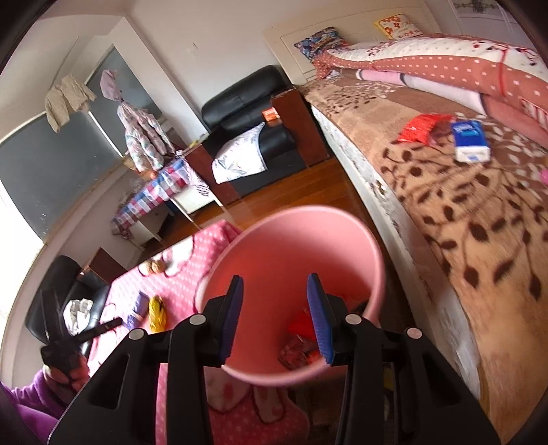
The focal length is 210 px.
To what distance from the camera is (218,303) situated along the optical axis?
91 mm

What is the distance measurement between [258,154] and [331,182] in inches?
19.55

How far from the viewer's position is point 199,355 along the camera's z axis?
60mm

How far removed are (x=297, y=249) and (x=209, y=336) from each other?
0.863 feet

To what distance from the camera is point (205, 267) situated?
351 millimetres

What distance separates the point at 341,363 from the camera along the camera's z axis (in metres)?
0.064

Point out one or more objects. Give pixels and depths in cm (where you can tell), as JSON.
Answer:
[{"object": "bed", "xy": [445, 192], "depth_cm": 19.6}, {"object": "red packet", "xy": [421, 127], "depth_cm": 24.4}, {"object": "blue tissue pack", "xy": [469, 140]}, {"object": "bin", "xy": [295, 246], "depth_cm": 32.4}]

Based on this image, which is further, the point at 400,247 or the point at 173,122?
the point at 173,122

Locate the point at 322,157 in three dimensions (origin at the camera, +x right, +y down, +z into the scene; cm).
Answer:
(32.6, -46.6, 136.9)

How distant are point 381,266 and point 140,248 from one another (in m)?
2.536

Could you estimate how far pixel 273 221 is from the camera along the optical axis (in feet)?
1.006

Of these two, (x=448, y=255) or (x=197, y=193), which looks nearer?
(x=448, y=255)

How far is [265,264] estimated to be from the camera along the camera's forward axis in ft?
1.071

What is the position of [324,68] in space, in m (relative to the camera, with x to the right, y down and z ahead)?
(0.351, -1.112, 1.164)

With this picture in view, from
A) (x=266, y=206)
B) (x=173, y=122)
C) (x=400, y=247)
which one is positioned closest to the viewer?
(x=400, y=247)

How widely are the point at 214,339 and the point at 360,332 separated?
0.182 ft

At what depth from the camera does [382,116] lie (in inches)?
15.89

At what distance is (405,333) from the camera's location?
0.066m
